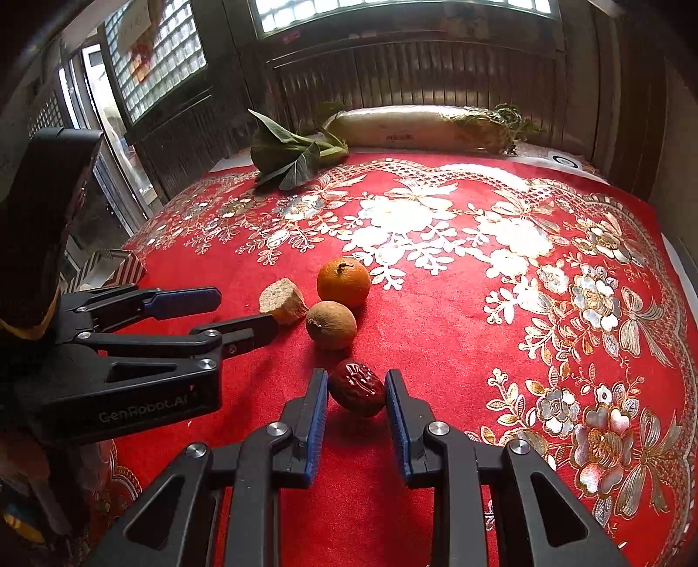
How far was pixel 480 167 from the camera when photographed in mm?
264

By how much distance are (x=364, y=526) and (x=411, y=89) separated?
24.40 inches

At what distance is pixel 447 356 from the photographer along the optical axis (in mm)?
136

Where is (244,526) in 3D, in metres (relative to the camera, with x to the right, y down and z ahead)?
(-0.023, 0.047, 0.041)

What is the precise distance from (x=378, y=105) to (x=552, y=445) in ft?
1.999

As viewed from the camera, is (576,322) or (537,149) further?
(537,149)

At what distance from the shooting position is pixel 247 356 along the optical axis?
16.1 cm

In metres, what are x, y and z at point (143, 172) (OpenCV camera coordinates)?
(-1.614, -1.066, 1.413)

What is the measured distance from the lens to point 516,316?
0.141 m

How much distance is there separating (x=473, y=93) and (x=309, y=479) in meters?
0.587

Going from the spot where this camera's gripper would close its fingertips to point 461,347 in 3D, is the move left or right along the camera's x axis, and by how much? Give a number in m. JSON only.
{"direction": "right", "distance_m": 0.059}

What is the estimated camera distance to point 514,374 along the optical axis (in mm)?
120

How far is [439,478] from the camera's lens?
0.210ft

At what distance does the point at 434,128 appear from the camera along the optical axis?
28.7 centimetres

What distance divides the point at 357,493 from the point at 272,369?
8.5cm

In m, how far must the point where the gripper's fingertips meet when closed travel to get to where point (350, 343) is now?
0.030

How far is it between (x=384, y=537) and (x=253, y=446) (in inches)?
2.94

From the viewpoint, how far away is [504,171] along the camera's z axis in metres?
0.252

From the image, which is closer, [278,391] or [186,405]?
[186,405]

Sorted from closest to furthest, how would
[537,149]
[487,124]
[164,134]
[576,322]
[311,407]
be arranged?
[311,407]
[576,322]
[487,124]
[537,149]
[164,134]

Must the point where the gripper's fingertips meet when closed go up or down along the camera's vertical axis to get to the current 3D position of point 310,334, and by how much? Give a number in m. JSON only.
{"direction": "up", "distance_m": 0.023}

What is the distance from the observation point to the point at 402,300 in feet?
0.545

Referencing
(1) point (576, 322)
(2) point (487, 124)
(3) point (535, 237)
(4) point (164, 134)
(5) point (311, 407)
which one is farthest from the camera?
(4) point (164, 134)

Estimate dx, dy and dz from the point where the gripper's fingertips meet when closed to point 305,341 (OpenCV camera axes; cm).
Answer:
(-2.9, -1.8, 3.1)

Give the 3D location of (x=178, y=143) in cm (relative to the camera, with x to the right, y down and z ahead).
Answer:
(-63.8, -61.4, 69.5)

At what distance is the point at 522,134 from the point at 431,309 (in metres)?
0.323

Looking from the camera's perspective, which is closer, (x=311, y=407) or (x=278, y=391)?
(x=311, y=407)
